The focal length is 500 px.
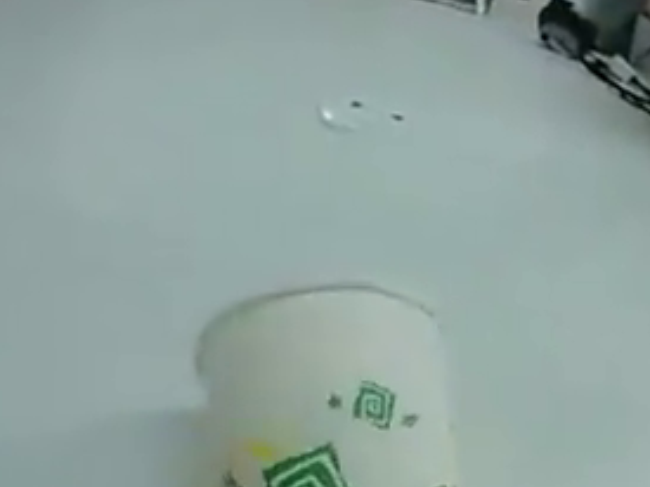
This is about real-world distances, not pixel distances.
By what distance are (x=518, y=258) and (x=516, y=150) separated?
0.159m

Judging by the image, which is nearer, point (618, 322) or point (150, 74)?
point (618, 322)

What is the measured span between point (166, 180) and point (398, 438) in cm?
20.7

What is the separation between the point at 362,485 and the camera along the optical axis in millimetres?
88

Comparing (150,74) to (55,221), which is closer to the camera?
(55,221)

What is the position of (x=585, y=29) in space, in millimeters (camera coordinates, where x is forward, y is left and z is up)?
(842, -508, 446)

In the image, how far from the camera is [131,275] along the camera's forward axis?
0.204 m

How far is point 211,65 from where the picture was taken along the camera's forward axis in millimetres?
406

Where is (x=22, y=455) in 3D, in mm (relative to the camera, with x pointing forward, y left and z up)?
(133, 102, -66)

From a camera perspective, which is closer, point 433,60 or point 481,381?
point 481,381

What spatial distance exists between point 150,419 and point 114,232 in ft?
0.335

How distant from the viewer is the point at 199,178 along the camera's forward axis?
26.9 centimetres

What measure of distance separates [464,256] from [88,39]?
1.359ft

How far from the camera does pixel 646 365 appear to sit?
0.730 feet

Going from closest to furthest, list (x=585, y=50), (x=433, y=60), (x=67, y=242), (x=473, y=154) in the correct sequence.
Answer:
(x=67, y=242), (x=473, y=154), (x=433, y=60), (x=585, y=50)

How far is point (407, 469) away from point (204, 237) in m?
0.165

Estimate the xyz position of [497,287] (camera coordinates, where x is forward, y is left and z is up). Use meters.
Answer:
(0.246, -0.089, -0.021)

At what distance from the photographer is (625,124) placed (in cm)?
58.5

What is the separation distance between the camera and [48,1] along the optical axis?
55.6cm

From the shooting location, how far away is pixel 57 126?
29.2 centimetres

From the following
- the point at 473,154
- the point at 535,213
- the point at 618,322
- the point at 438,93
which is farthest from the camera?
the point at 438,93

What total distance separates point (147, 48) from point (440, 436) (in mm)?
435

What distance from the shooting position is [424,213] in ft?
0.927
